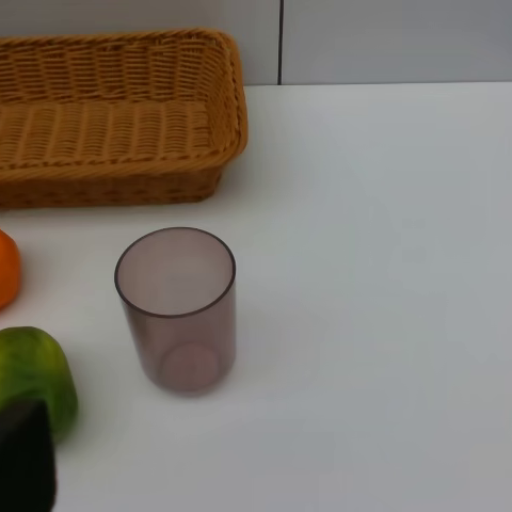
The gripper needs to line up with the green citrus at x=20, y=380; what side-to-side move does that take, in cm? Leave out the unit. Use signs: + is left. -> +14.1
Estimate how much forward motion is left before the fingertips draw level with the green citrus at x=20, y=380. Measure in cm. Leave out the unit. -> 21.5
